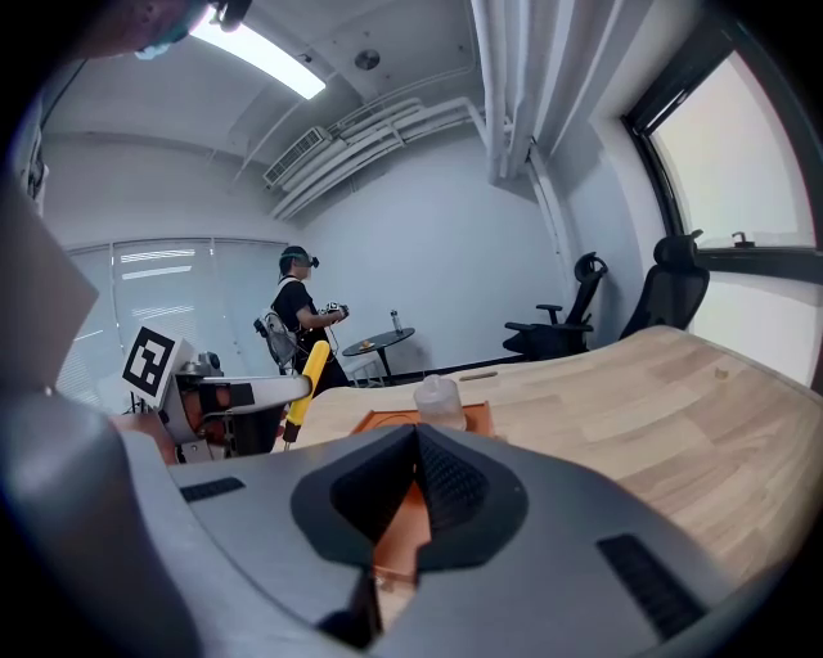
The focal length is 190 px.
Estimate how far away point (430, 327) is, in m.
2.224
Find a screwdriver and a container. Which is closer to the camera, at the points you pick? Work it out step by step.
Screwdriver: pixel (309, 370), depth ≈ 19.1 cm
Container: pixel (437, 401), depth ≈ 25.7 cm
Depths: 19.1 < 25.7
Answer: screwdriver
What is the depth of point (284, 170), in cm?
154.6
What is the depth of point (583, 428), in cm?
24.7
